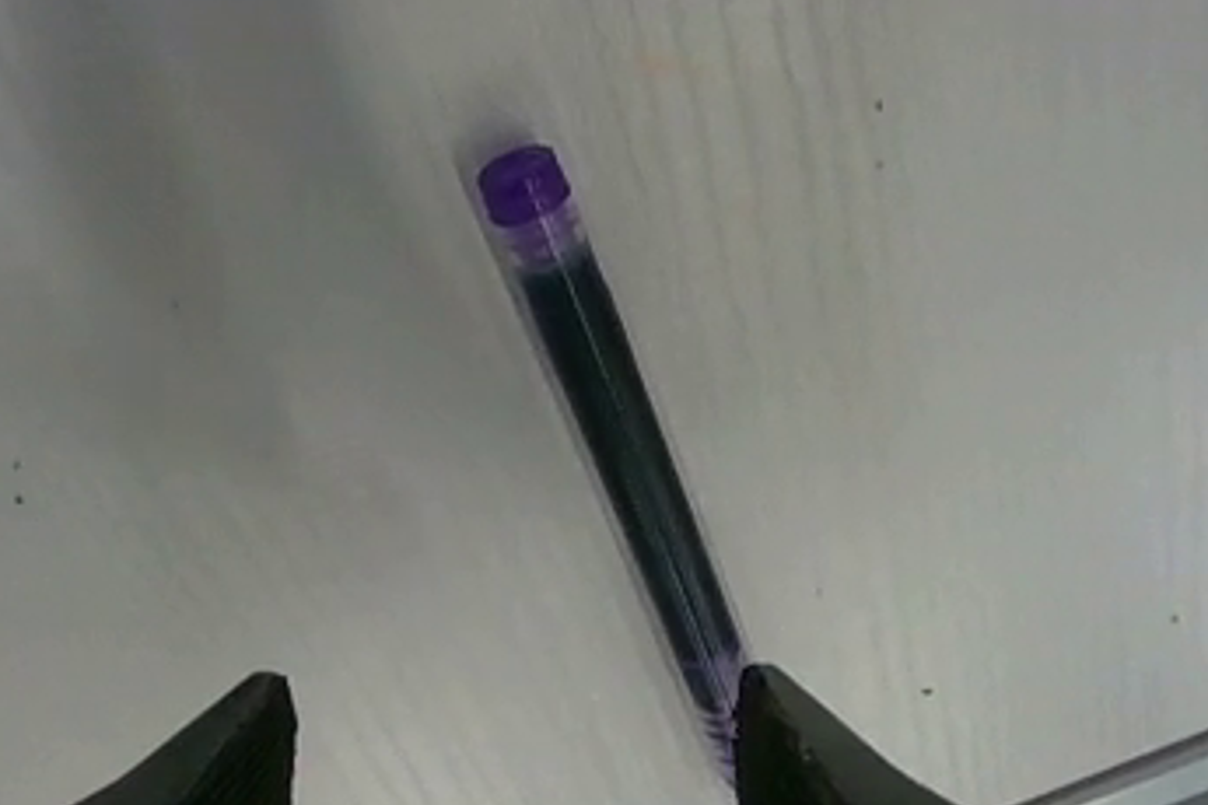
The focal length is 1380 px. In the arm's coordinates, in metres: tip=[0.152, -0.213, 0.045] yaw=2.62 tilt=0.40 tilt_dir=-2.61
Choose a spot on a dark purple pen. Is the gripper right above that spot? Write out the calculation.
Dark purple pen: at (526, 194)
Going straight down, the gripper lands at: (447, 522)
Gap right in the picture ≈ 0.010 m
Gap up in the picture ≈ 0.045 m
Picture right, in the arm's axes = (cos(yaw), sin(yaw)) = (cos(2.62), sin(2.62)) = (-0.867, 0.498)
Picture up, in the arm's axes = (-sin(yaw), cos(yaw)) = (-0.498, -0.867)
Move = gap right · picture right + gap up · picture up = 0.010 · (-0.867, 0.498) + 0.045 · (-0.498, -0.867) = (-0.031, -0.034) m
Target = tip + move = (0.152, -0.213) + (-0.031, -0.034) = (0.121, -0.247) m
Distance to move = √((-0.031)² + (-0.034)²) = 0.046 m
Lined up (within 0.02 m)? 0.046 ≥ 0.02, so no
